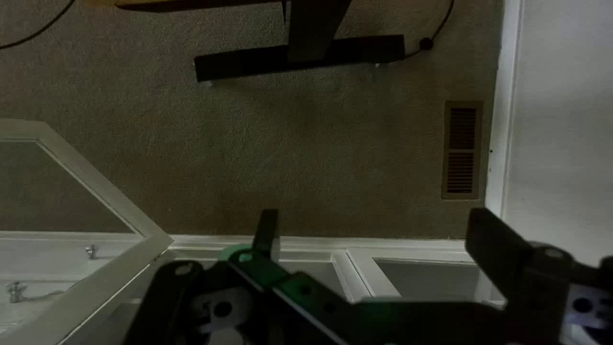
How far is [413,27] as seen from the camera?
752mm

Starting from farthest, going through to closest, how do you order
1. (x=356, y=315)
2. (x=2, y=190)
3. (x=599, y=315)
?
(x=2, y=190) > (x=599, y=315) > (x=356, y=315)

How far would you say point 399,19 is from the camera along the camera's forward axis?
2.458 feet

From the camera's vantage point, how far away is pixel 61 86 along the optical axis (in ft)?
2.43

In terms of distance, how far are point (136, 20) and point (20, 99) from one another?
295 millimetres

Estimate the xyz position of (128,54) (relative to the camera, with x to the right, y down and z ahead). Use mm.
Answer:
(-380, -254, 742)

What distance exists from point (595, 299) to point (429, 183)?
71.5cm

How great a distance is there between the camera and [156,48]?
74.4 centimetres

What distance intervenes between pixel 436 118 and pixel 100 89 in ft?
2.39

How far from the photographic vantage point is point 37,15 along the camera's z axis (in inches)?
28.87

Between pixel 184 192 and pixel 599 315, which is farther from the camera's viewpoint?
pixel 184 192

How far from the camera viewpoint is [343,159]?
0.79 m

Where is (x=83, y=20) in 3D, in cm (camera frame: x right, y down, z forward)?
(-46.7, -32.0, 73.0)

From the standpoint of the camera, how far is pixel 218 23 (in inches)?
29.45

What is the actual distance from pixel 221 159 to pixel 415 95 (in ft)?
1.49

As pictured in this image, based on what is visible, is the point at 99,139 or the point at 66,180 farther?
the point at 99,139

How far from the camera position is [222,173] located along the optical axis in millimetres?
777

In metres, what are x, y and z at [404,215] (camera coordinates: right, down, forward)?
(0.220, 0.094, 0.806)

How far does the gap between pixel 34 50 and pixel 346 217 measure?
749 millimetres

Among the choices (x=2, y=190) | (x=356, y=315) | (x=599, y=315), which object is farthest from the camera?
(x=2, y=190)

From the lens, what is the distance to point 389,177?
795 millimetres

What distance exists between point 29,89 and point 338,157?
667 millimetres

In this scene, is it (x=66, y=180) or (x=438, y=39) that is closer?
(x=66, y=180)
